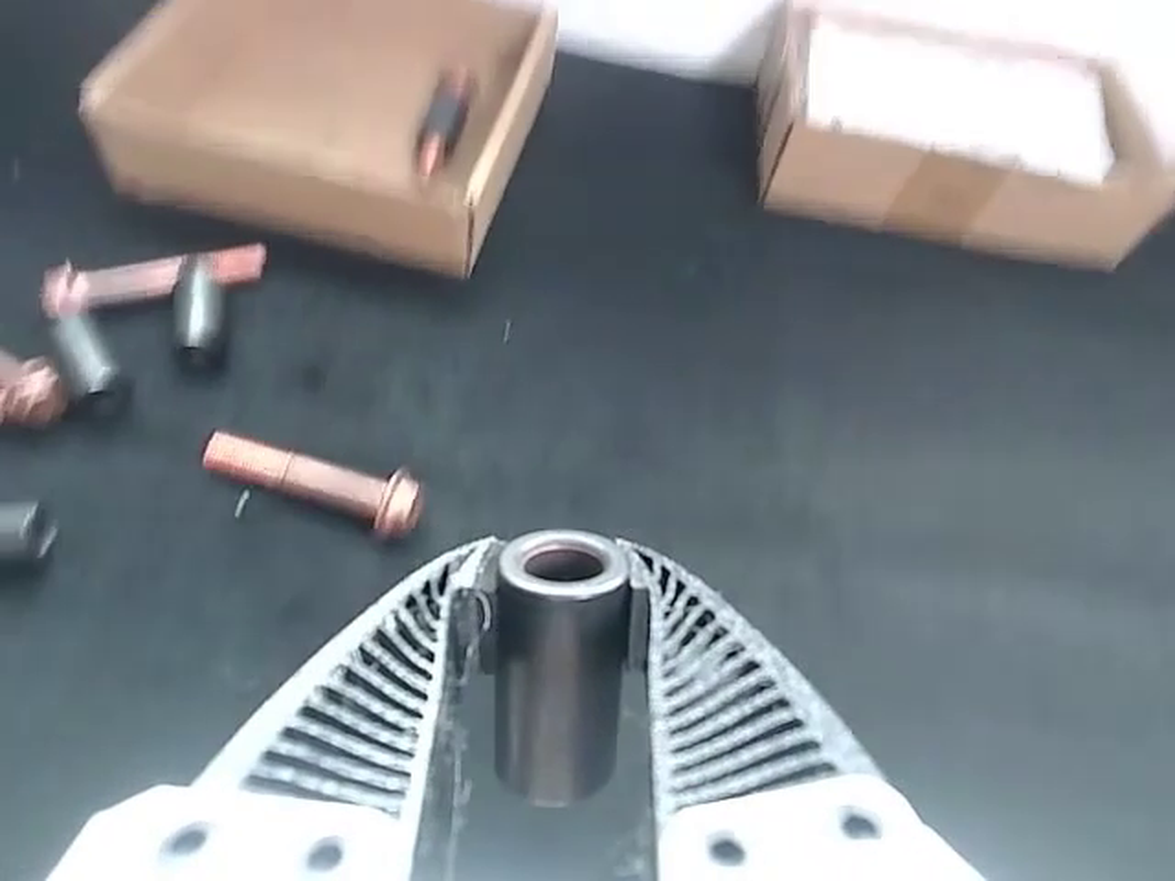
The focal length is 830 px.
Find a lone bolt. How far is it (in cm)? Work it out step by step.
Location: (314, 481)
Edge pixels: (203, 462), (421, 509)
Apparent size = √((421 − 203)² + (509 − 462)²) = 223 px
Real size ≈ 8.0 cm
Distance from the camera = focal length × real size / apparent size = 830 × 8.0 / 223 = 29.8 cm
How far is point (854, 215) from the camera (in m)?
0.420
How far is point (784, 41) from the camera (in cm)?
42.2
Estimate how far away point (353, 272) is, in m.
0.372
